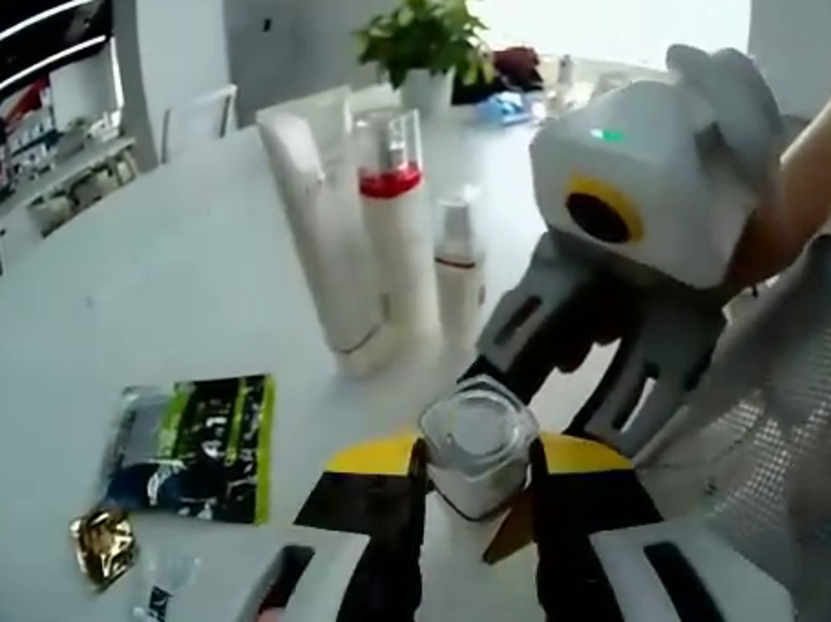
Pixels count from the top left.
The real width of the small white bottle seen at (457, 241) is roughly three centimetres.
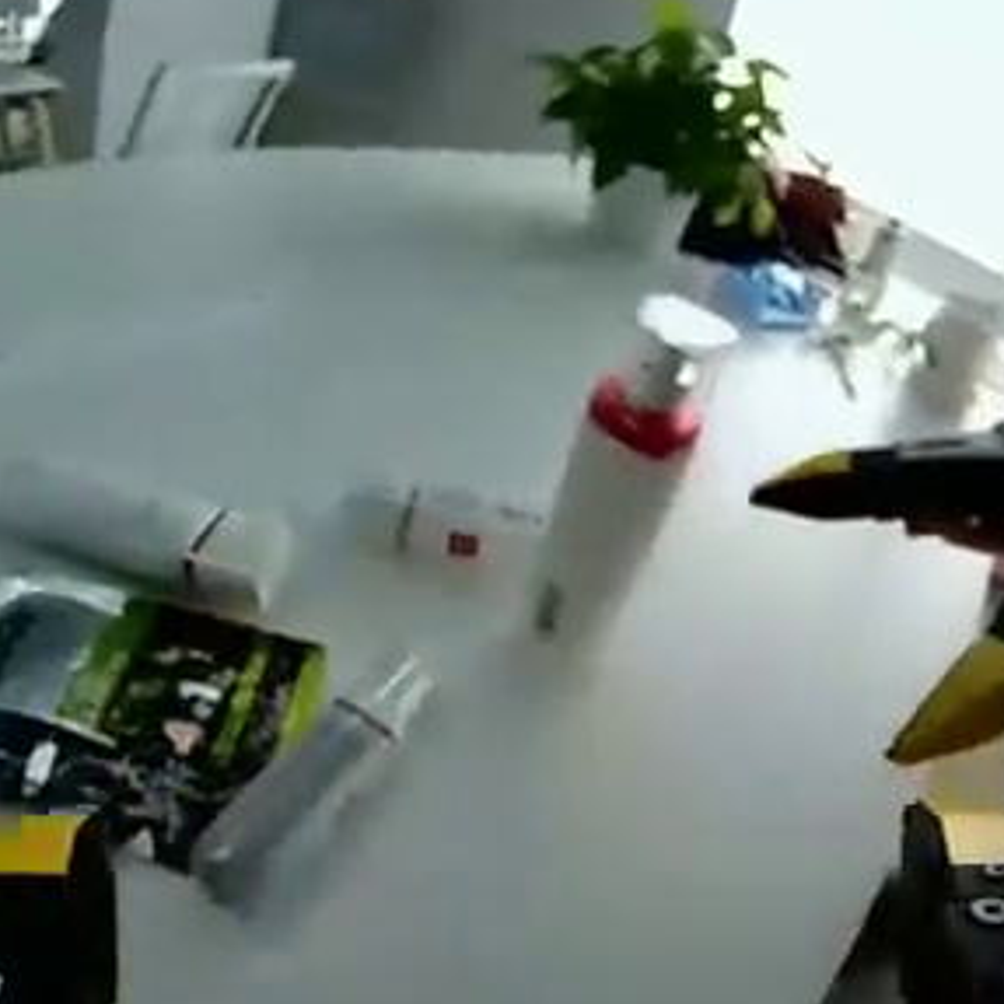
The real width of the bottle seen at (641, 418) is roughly four centimetres.
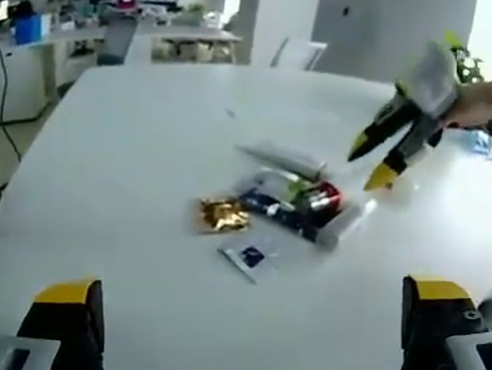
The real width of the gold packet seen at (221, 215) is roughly six centimetres.
